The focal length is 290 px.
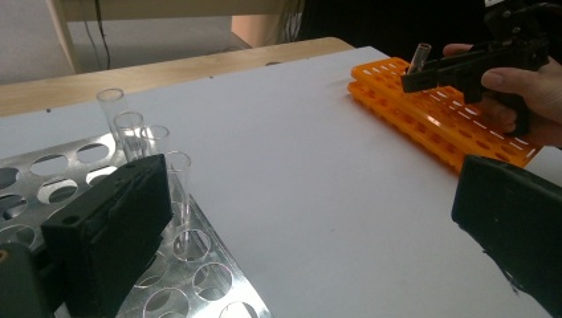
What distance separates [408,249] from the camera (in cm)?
26.6

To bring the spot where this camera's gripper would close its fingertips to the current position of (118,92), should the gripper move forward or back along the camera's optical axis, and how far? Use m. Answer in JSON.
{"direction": "forward", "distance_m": 0.063}

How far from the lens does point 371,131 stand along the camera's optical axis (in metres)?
0.398

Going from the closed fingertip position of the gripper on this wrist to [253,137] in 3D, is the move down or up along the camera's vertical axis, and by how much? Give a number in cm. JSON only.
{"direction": "up", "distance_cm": 2.8}

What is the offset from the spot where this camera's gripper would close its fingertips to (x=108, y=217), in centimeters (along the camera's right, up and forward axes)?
(-4.8, -1.1, -4.9)

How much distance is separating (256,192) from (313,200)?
0.057m

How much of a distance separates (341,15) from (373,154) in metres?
1.255

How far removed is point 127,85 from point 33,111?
0.113 metres

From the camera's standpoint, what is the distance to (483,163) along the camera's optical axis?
3.18 inches

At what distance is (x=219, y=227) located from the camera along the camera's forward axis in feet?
0.811

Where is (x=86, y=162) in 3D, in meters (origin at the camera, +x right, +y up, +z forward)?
(-0.122, -0.002, 0.180)

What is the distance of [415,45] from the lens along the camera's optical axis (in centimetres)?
116.6

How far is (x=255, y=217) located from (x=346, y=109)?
0.243 metres

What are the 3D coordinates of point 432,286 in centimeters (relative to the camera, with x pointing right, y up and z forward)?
(13.0, -10.9, 24.3)

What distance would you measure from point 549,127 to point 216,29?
229.3cm

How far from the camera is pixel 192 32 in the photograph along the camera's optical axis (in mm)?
2136

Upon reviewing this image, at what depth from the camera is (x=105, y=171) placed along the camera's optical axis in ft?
0.579

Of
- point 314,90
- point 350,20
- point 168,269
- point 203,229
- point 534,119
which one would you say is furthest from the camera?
point 350,20

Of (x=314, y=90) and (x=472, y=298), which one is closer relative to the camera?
(x=472, y=298)

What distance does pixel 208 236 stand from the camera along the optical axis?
161mm

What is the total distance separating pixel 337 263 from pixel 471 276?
12.6 cm

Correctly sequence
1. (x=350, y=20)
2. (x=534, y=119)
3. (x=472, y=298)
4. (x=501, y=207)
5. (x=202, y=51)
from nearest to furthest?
(x=501, y=207) < (x=472, y=298) < (x=534, y=119) < (x=350, y=20) < (x=202, y=51)

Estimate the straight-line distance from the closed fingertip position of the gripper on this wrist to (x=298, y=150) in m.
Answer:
0.229

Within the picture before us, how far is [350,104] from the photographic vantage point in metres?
0.441

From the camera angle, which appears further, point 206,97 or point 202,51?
point 202,51

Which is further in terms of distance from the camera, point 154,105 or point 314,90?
point 314,90

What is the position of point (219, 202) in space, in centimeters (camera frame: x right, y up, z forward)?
(-5.7, -4.0, 26.6)
